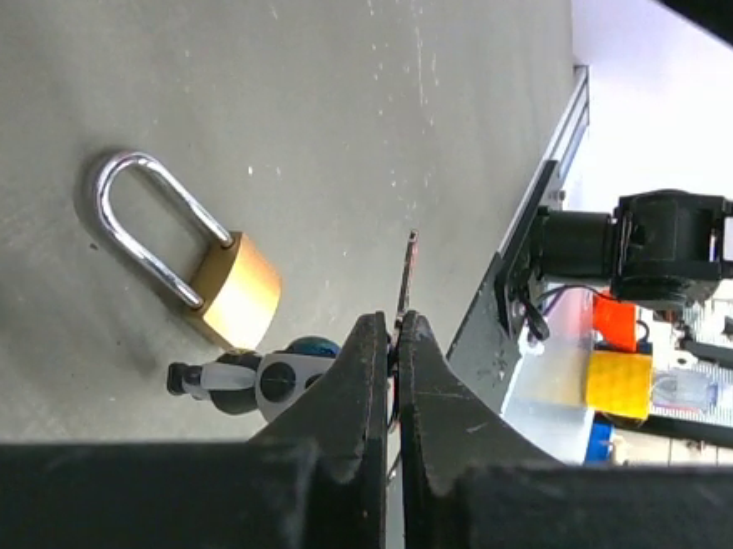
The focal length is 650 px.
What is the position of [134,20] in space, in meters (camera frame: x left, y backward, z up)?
(0.059, -0.165, 0.065)

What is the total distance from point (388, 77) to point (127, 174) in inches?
6.31

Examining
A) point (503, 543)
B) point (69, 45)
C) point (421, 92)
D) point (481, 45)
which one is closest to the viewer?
point (503, 543)

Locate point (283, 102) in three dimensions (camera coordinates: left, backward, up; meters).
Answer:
(0.029, -0.225, 0.060)

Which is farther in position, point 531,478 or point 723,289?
point 723,289

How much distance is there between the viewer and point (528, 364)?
0.60 meters

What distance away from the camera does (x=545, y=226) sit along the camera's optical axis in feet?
1.76

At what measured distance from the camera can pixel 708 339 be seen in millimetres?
1443

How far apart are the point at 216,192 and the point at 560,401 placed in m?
0.66

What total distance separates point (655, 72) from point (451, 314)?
0.50 m

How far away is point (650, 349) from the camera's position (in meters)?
0.98

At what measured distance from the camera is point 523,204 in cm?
54.6

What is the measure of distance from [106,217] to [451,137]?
9.95 inches

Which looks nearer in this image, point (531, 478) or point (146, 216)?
point (531, 478)

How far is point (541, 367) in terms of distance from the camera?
2.137 ft

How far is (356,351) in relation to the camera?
0.12 metres

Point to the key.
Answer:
(408, 274)

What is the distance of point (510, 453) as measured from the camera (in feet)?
0.11
